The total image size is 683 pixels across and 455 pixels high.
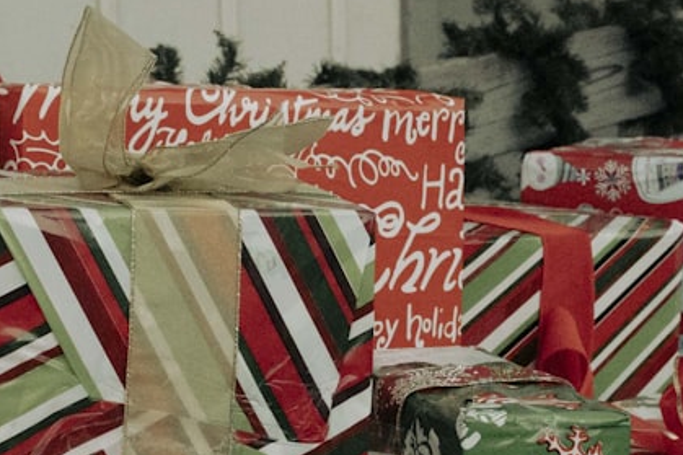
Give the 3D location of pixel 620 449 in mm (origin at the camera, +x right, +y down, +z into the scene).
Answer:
(156, 124, 938)

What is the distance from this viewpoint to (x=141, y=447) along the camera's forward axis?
2.97 ft

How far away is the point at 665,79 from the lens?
7.15 ft

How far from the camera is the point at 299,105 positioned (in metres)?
1.19

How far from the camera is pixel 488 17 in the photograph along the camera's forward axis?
9.90ft

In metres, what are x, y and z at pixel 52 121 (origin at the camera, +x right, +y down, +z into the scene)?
(-0.19, -0.07, 1.15)

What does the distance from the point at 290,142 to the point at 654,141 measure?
799 millimetres

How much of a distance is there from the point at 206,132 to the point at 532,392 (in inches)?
12.1

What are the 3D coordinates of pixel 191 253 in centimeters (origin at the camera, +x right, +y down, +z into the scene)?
(-8, 1, 91)

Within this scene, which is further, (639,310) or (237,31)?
(237,31)

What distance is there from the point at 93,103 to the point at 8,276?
6.3 inches

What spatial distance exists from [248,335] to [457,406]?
128mm

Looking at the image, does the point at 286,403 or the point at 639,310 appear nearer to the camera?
the point at 286,403

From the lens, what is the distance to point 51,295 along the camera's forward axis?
2.91ft

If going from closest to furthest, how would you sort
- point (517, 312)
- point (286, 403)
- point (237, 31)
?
1. point (286, 403)
2. point (517, 312)
3. point (237, 31)

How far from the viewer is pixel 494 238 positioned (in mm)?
1316

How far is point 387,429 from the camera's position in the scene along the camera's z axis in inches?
41.0

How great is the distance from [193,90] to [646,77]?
3.74ft

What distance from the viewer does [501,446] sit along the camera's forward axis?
92cm

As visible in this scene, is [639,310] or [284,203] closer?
[284,203]

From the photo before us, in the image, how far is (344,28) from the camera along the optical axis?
244 cm

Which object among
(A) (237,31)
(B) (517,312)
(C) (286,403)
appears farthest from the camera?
(A) (237,31)

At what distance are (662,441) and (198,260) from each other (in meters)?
0.39
